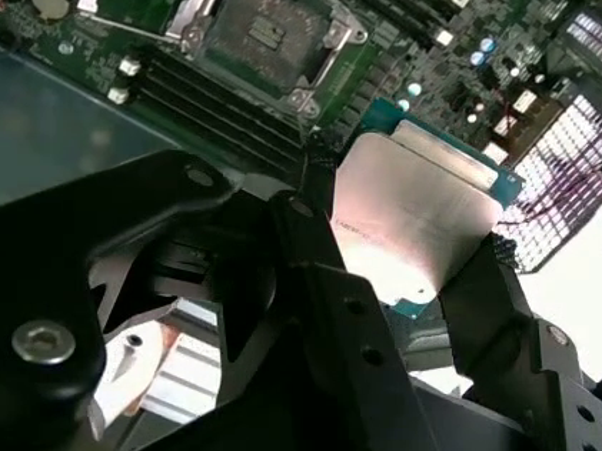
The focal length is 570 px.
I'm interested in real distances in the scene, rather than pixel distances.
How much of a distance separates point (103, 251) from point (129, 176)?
0.02m

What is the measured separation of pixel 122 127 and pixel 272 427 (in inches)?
13.19

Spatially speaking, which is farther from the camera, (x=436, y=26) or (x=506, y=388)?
(x=436, y=26)

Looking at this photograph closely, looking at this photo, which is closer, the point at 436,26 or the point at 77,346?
the point at 77,346

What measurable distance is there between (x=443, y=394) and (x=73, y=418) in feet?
0.17

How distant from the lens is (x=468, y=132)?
0.35 m

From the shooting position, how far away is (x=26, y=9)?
13.93 inches

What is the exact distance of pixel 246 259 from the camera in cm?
10.8

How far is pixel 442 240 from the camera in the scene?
142 millimetres

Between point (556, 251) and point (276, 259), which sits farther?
point (556, 251)

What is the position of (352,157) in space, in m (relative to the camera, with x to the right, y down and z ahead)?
(0.012, -0.016, 0.134)

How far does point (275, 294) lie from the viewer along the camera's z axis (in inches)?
3.71

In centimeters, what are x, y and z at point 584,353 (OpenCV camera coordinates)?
(25.1, 11.3, 47.6)

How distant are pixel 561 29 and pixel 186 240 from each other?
0.981 feet

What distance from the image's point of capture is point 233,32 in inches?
13.58

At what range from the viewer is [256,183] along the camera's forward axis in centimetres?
12.3

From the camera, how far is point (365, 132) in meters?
0.13

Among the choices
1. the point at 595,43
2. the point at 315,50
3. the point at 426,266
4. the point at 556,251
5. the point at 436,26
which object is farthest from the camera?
the point at 315,50

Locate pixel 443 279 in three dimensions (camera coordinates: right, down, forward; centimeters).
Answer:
(3.8, 1.4, 14.8)

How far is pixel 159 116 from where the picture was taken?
379mm

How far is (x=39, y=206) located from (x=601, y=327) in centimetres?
48.5

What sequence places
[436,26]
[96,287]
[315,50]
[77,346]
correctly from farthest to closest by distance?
[315,50] → [436,26] → [96,287] → [77,346]

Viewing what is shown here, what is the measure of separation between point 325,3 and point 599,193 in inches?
7.50
